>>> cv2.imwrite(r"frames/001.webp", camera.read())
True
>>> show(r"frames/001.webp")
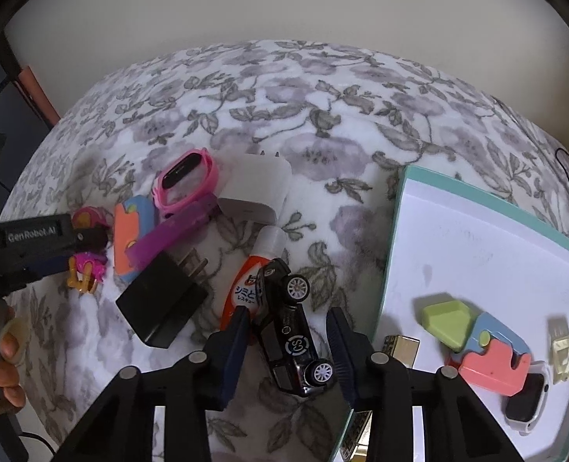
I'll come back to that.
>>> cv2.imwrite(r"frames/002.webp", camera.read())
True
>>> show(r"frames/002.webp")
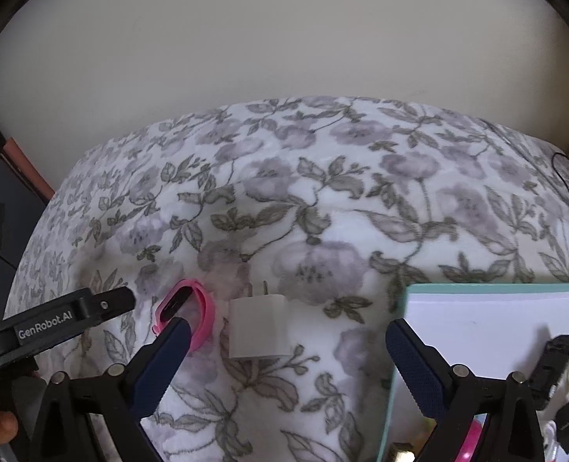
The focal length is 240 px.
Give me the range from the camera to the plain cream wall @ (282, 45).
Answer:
About 0.295 meters
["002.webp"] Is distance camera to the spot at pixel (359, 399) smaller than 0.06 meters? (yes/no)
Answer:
No
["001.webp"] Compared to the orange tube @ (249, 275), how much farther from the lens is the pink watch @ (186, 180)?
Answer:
About 0.065 meters
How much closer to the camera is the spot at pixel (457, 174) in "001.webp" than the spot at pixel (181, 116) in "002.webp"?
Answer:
0.252 meters
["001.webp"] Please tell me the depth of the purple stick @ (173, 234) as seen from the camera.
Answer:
About 0.156 meters
